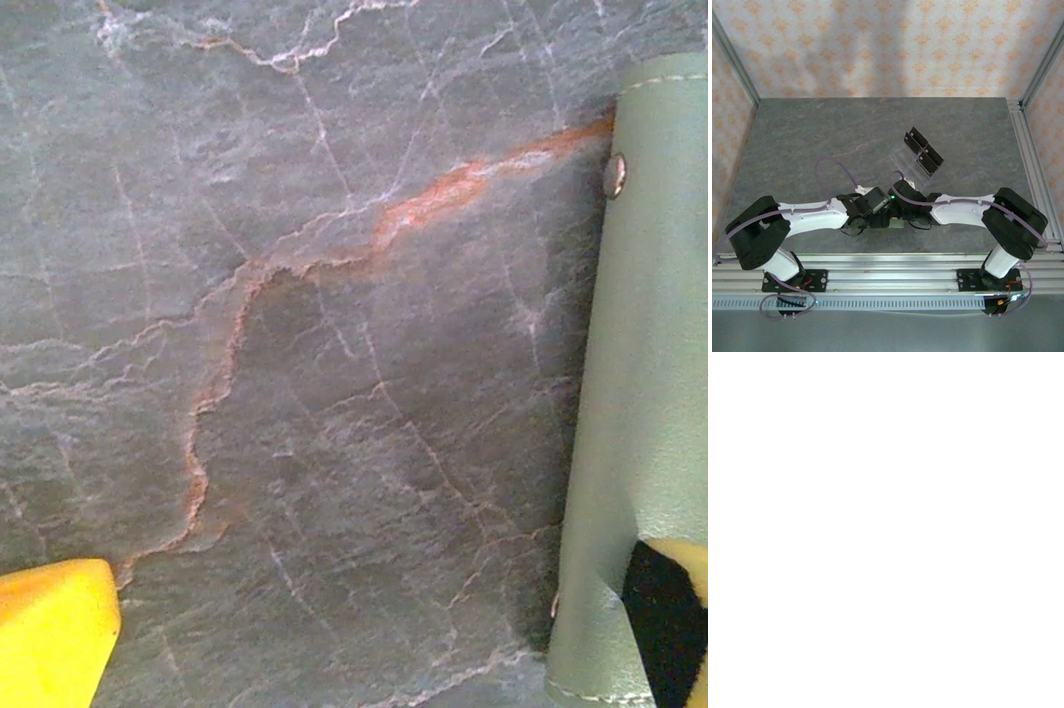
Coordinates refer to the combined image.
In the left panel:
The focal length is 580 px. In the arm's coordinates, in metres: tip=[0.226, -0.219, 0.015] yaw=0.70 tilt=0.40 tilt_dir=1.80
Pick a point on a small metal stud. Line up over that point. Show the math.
Small metal stud: at (615, 176)
Spot straight below the gripper: (362, 553)
Gap right in the image ≈ 0.039 m
Gap up in the image ≈ 0.062 m
Image right, in the arm's axes = (cos(yaw), sin(yaw)) = (cos(0.70), sin(0.70)) = (0.765, 0.644)
Image up, in the arm's axes = (-sin(yaw), cos(yaw)) = (-0.644, 0.765)
Move = gap right * image right + gap up * image up = 0.039 * (0.765, 0.644) + 0.062 * (-0.644, 0.765) = (-0.010, 0.073) m
Goal = tip + move = (0.226, -0.219) + (-0.010, 0.073) = (0.216, -0.146) m
Distance to move = sqrt((-0.010)^2 + 0.073^2) = 0.074 m
Lined up before moving (within 0.02 m)? 0.074 >= 0.02, so no
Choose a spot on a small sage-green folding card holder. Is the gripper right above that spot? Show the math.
Small sage-green folding card holder: at (701, 370)
Spot straight below the gripper: (362, 553)
Gap right in the image ≈ 0.053 m
Gap up in the image ≈ 0.031 m
Image right, in the arm's axes = (cos(yaw), sin(yaw)) = (cos(0.70), sin(0.70)) = (0.765, 0.644)
Image up, in the arm's axes = (-sin(yaw), cos(yaw)) = (-0.644, 0.765)
Move = gap right * image right + gap up * image up = 0.053 * (0.765, 0.644) + 0.031 * (-0.644, 0.765) = (0.021, 0.058) m
Goal = tip + move = (0.226, -0.219) + (0.021, 0.058) = (0.247, -0.161) m
Distance to move = sqrt(0.021^2 + 0.058^2) = 0.062 m
Lined up (within 0.02 m)? 0.062 >= 0.02, so no
